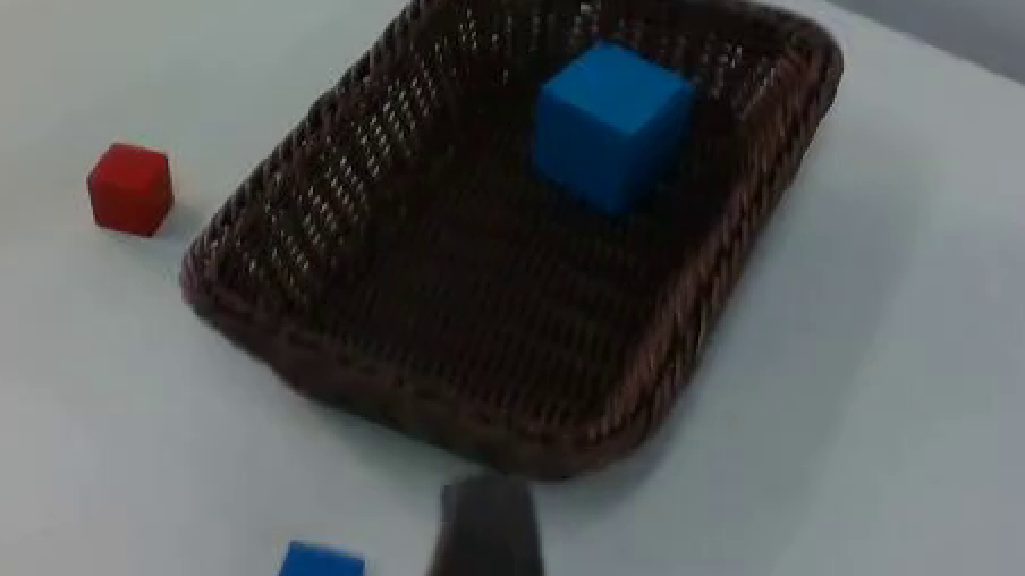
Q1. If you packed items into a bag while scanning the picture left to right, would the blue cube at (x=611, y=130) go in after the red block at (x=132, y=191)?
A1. yes

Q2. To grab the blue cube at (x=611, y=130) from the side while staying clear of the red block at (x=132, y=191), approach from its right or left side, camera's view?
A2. right

